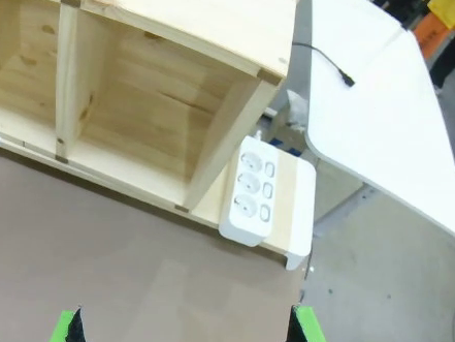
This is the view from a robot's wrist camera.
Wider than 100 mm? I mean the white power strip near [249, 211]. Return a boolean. False
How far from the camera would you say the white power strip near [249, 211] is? Maybe 0.535 m.
